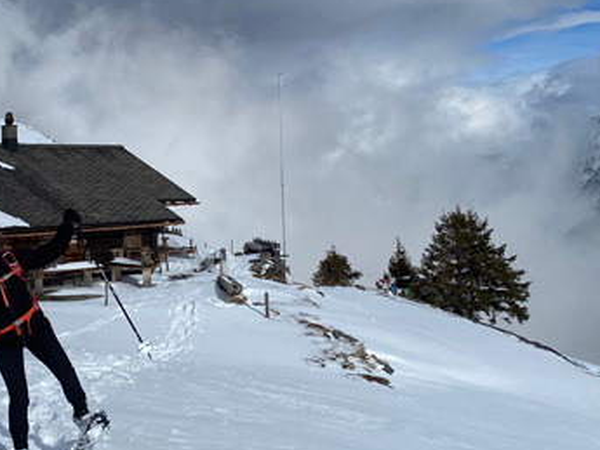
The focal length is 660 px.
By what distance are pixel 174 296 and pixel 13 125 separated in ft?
39.8

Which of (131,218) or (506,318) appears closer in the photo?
(131,218)

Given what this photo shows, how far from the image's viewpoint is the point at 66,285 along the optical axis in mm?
23750

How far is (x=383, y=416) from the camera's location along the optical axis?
993 centimetres

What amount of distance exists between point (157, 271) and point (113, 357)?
1734 cm

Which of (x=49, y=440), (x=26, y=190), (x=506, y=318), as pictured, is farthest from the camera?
(x=506, y=318)

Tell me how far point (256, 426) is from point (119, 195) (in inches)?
842

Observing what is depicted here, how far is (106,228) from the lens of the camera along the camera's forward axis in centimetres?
2541

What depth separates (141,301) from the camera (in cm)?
2175

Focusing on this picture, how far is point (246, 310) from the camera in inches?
815

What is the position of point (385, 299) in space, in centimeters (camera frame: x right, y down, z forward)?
(340, 310, 2950)

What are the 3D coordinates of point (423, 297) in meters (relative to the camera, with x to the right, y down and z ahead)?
(8.69, 5.25, 51.92)

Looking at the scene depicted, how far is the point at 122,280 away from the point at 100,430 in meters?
20.8

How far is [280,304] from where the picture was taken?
75.1ft

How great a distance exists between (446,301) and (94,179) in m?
30.4

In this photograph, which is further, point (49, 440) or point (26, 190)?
point (26, 190)

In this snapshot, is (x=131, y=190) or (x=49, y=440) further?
(x=131, y=190)

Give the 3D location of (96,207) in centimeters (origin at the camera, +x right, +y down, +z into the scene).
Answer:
(-828, -64, 2596)

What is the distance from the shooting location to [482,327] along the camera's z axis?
2901cm

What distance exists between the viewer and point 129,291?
24221mm

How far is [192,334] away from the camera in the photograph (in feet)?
56.1

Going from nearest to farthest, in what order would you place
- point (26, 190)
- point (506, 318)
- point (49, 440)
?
point (49, 440) < point (26, 190) < point (506, 318)

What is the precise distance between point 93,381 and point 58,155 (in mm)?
21332
